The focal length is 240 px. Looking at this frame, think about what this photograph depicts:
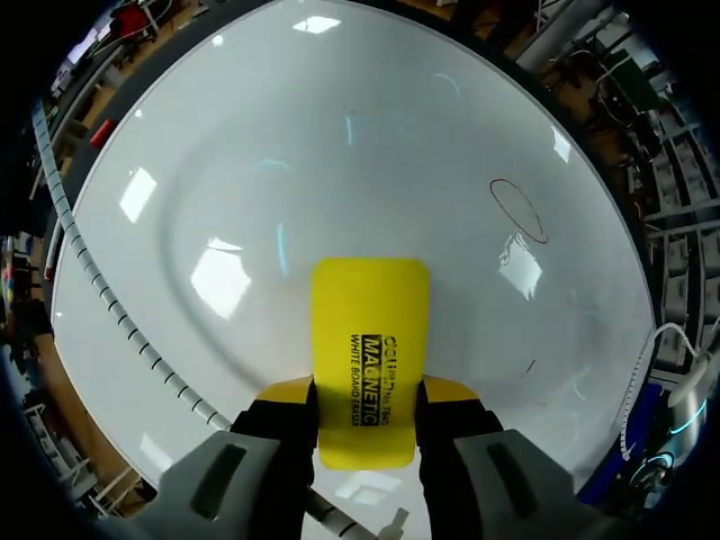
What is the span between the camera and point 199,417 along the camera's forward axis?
0.107 metres

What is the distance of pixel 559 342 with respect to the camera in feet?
0.447

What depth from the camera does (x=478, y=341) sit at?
12.8 centimetres

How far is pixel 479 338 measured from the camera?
0.422ft

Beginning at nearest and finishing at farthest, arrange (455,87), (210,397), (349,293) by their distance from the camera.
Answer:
(349,293)
(210,397)
(455,87)

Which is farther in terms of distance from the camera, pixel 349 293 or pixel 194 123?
pixel 194 123

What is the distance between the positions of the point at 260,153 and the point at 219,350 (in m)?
0.119

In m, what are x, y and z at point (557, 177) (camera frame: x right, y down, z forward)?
(0.167, -0.086, 0.143)

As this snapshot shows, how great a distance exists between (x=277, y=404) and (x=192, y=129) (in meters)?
0.188

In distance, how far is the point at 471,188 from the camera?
133mm

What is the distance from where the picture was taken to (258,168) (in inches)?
4.72

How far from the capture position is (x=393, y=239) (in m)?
0.126

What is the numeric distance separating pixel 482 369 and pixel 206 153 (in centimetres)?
22.8

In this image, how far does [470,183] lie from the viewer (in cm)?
13.3

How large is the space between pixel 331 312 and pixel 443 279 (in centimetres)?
7.0

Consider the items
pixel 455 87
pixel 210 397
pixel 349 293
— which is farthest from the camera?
pixel 455 87

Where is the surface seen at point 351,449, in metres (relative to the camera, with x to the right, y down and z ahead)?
(-0.007, 0.080, 0.087)

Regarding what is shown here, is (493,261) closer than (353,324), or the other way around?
(353,324)

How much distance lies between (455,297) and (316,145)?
120 millimetres

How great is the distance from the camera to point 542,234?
0.452ft

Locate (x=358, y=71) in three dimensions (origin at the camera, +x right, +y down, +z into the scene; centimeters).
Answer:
(-0.6, -15.4, 13.0)

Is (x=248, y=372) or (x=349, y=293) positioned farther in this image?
(x=248, y=372)

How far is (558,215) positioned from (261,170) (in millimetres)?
219
